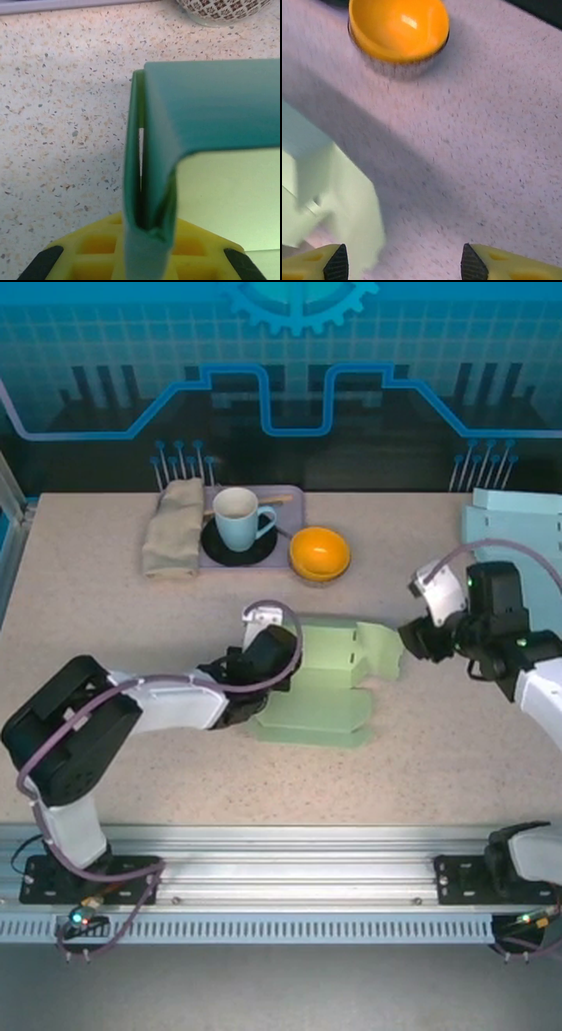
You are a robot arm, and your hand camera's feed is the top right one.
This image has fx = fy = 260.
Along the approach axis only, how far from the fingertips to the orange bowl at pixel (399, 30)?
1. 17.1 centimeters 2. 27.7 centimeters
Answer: 2
